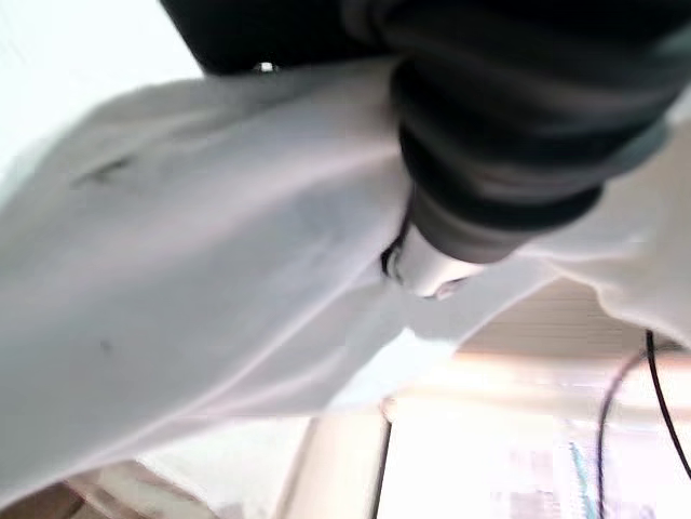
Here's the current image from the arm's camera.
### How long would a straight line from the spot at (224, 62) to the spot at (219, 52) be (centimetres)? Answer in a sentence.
That's roughly 0.2 centimeters.

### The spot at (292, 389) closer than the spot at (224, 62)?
Nope.

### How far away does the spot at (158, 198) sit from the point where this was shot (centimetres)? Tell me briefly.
Close to 7.1 centimeters.

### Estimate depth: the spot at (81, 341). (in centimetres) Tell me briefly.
Estimated at 7.9 centimeters.

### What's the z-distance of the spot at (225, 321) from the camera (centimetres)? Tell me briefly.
Approximately 8.6 centimeters.

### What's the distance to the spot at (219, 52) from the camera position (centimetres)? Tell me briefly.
Somewhere near 7.2 centimeters.

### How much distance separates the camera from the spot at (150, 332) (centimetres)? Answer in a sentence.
The camera is 8.3 centimeters from the spot at (150, 332).

